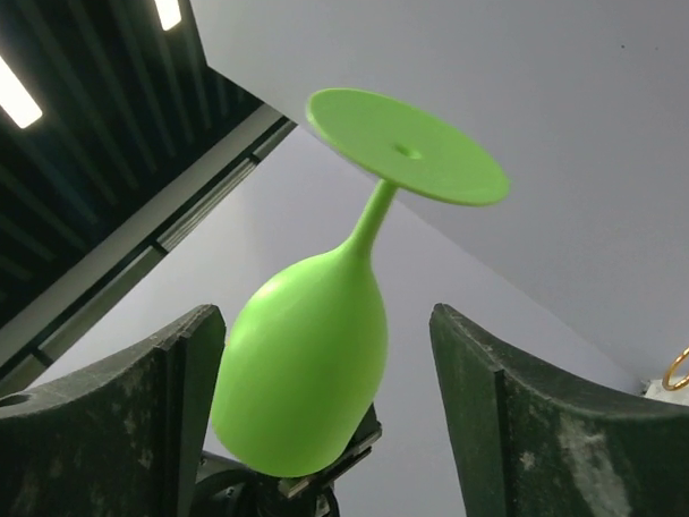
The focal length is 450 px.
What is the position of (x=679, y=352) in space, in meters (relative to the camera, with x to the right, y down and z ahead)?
(0.602, 0.168, 0.791)

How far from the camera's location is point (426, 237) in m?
0.992

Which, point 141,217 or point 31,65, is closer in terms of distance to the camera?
point 31,65

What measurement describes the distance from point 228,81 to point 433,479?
8.629 feet

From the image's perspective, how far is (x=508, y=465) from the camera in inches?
3.19

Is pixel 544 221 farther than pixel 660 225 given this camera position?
Yes

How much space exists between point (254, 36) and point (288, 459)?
2.910 feet

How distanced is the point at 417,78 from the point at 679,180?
15.13 inches

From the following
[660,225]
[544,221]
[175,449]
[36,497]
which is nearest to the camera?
[36,497]

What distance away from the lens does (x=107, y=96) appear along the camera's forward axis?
6.840 ft

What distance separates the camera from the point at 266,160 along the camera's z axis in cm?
101.1

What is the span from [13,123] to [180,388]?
7.073 ft

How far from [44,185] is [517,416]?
8.356 ft

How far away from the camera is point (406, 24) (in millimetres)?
632

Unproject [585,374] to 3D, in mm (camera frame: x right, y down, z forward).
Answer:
(509, 246, 933)

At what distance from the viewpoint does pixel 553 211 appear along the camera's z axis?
0.729 m

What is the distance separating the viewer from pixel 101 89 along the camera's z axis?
2028 millimetres

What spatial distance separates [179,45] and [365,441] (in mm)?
2461

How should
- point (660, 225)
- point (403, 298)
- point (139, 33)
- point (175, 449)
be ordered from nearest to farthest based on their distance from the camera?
point (175, 449), point (660, 225), point (403, 298), point (139, 33)

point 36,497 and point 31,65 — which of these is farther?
point 31,65

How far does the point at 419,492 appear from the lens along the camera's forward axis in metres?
0.819

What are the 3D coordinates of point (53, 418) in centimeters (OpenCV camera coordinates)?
(-4.2, 2.3, 6.3)

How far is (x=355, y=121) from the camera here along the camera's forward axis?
15.1 cm
